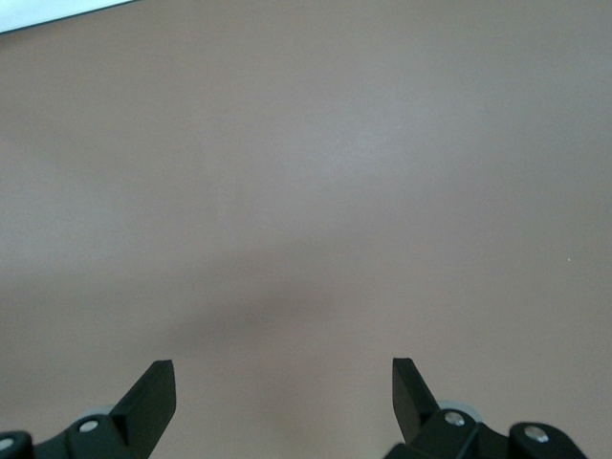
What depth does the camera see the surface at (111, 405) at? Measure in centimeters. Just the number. 68.8
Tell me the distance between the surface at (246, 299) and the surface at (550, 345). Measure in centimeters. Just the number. 54.7
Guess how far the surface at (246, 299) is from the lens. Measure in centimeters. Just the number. 65.9
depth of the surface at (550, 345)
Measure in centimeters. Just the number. 65.2
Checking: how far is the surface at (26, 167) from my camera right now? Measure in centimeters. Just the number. 64.2
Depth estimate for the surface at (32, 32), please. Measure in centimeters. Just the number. 61.5
